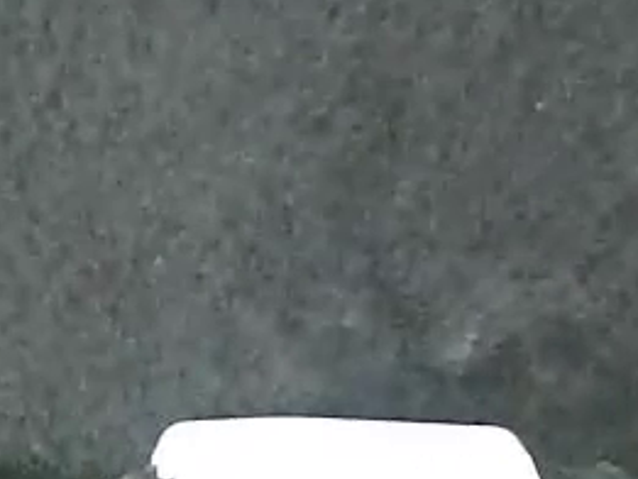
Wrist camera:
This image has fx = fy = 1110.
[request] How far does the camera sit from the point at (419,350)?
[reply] 14.4 centimeters
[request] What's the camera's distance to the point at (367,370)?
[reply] 14.4 centimeters
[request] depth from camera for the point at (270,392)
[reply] 14.5 centimeters
